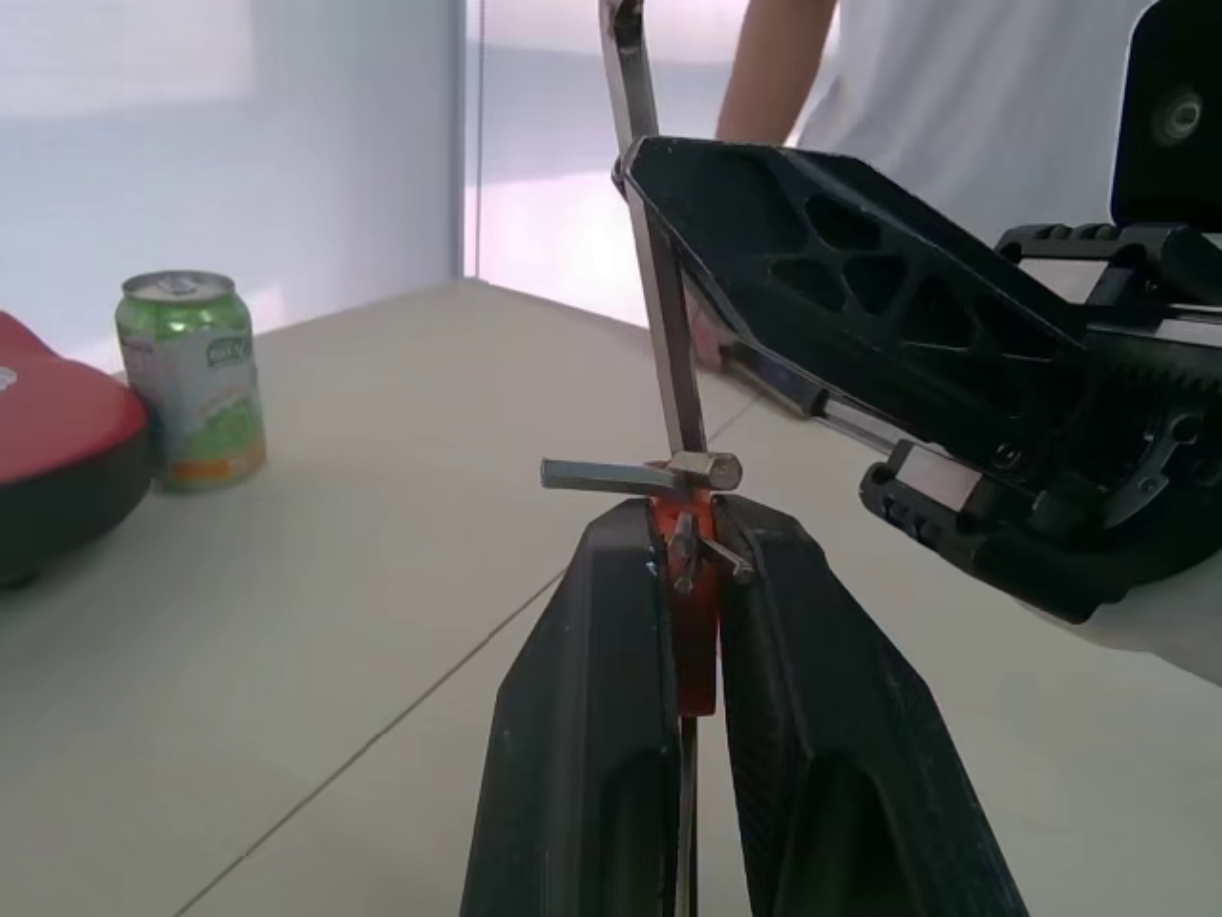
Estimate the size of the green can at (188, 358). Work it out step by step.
Actual span ≈ 12.5 cm
Edge pixels: (178, 271), (203, 488)
Apparent span = √((203 - 178)² + (488 - 271)²) = 218 px
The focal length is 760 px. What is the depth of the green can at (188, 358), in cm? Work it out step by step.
Distance from the camera = focal length · actual span / apparent span = 760 · 12.5 / 218 = 43.6 cm
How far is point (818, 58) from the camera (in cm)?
60.8
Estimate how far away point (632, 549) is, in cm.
8.0
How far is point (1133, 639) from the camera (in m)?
0.114
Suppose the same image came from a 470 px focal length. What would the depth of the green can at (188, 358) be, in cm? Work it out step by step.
Distance from the camera = focal length · actual span / apparent span = 470 · 12.5 / 218 = 26.9 cm
